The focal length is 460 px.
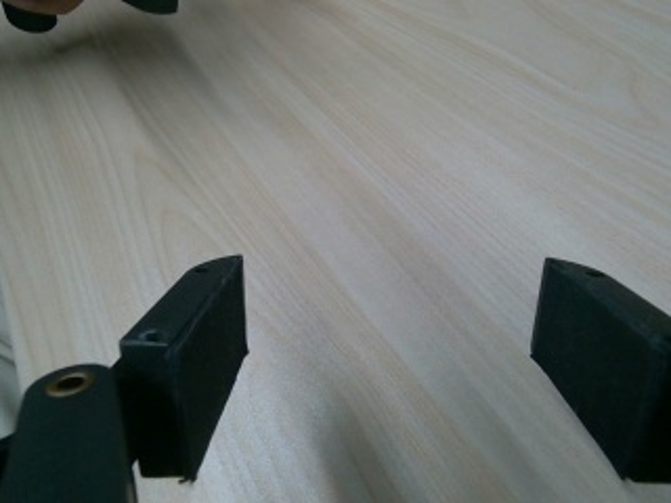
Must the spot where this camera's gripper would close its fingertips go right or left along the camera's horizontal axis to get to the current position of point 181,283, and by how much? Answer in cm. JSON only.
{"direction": "left", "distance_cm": 3.9}

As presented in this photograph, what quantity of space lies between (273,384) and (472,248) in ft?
0.247

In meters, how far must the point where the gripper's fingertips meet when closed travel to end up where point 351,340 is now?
0.033

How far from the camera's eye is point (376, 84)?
202mm

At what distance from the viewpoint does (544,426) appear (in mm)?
114

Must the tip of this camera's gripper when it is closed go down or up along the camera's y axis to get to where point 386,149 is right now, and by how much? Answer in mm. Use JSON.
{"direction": "up", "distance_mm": 46}

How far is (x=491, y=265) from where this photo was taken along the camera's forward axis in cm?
14.2

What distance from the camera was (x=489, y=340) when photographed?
0.423 ft

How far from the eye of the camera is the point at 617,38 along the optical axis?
190 mm

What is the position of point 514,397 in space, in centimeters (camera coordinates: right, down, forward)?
(4.8, 3.9, 12.0)

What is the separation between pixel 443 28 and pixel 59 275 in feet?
0.653

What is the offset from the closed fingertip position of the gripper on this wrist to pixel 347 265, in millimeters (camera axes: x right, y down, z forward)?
(-7, -2, 40)

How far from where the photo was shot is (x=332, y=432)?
0.405 feet

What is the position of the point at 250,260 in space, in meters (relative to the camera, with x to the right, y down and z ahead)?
(-0.030, 0.003, 0.161)

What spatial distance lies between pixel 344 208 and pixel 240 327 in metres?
0.082

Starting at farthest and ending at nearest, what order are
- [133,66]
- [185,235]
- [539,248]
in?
[133,66], [185,235], [539,248]

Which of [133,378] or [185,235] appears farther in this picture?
[185,235]

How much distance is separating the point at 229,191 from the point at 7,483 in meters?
0.142

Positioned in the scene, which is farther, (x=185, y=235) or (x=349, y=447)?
(x=185, y=235)

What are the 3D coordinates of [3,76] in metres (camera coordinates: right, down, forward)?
(-0.195, -0.103, 0.270)

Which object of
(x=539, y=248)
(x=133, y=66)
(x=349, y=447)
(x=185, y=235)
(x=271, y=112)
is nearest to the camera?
(x=349, y=447)

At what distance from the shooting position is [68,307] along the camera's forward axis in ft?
0.540

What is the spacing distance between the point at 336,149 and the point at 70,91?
164 mm

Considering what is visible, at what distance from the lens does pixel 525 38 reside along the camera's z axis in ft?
0.659

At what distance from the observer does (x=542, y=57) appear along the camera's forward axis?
0.630ft

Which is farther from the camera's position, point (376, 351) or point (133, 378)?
point (376, 351)

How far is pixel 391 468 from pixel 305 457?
0.075 ft
